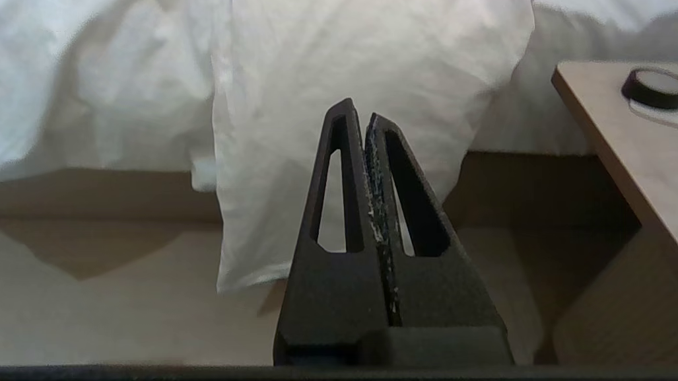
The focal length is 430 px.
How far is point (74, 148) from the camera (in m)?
0.50
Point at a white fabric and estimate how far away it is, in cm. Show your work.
Location: (385, 18)
Edge pixels: (214, 97), (490, 97)
Size in pixels = 490 - 214 = 276 px
True size ≈ 28.2 cm
Depth = focal length × true size / size in pixels = 430 × 28.2 / 276 = 43.9 cm
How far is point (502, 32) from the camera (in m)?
0.43
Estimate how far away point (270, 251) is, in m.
0.52
